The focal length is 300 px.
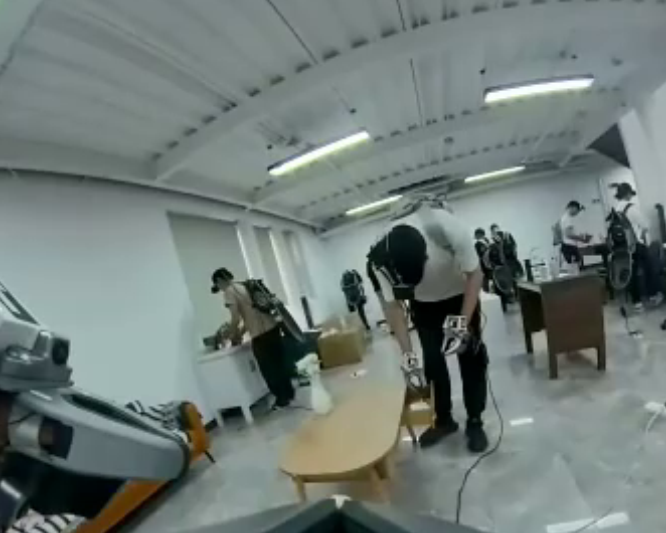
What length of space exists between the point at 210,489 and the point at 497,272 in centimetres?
414.4

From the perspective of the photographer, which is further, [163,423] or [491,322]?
[491,322]

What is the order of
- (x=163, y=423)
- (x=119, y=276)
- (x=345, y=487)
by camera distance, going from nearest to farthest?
(x=345, y=487), (x=163, y=423), (x=119, y=276)

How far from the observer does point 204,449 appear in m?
1.928

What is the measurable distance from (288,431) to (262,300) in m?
1.283

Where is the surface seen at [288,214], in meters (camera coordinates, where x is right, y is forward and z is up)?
(-0.788, 5.625, 0.948)

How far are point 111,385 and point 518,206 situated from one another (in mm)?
6426

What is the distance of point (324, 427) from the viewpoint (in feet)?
4.047

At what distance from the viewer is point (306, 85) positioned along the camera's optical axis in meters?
2.517

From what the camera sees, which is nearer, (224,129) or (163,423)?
(163,423)

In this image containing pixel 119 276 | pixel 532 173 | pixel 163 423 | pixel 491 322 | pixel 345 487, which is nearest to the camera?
pixel 345 487

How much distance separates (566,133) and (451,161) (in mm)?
2052

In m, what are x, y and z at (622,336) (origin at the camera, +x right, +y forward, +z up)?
(2.734, 2.168, -0.476)

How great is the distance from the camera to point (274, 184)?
469.5 cm

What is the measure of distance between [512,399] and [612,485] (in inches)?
41.03

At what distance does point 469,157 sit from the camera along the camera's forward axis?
520.1 cm

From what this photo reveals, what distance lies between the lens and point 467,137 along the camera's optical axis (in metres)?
4.500

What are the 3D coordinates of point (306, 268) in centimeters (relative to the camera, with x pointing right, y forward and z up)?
(-48.7, 576.6, -2.9)

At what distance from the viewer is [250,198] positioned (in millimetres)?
4788

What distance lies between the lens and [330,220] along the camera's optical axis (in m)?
5.733

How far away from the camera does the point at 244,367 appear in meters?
3.018

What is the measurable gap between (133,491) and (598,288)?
3387mm

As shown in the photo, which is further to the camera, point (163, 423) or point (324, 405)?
point (163, 423)
